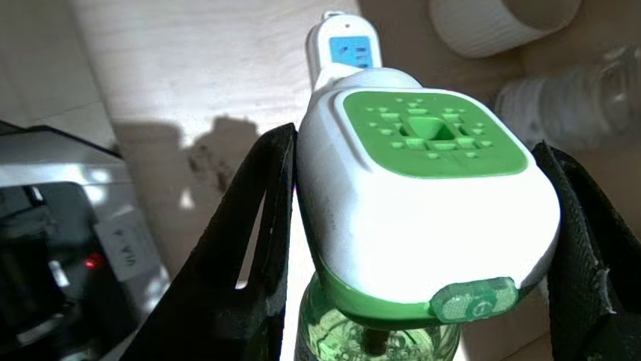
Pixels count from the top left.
(1) Answer this for the image: the surface at (383, 43) closer to the camera than the surface at (122, 183)? Reply YES or NO.
Solution: YES
(2) Depth comparison between the power strip at (342, 52) and the surface at (46, 180): which is farther?
Solution: the surface at (46, 180)
(3) So how far is the power strip at (342, 52) from the pale worktop at (195, 11)?
Solution: 114 millimetres
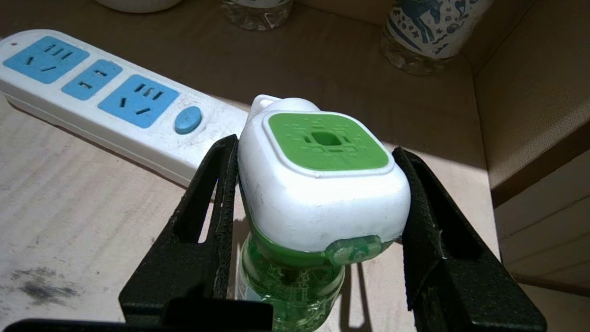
(4) Answer this for the image: the surface at (11, 295) closer to the camera than the strip at (108, 100)? Reply YES or NO.
Solution: YES
(5) Depth comparison between the surface at (228, 150) and the surface at (55, 104): which is farther?
Solution: the surface at (55, 104)
(6) So how far is the strip at (108, 100) from the surface at (11, 295)?
Solution: 110 millimetres
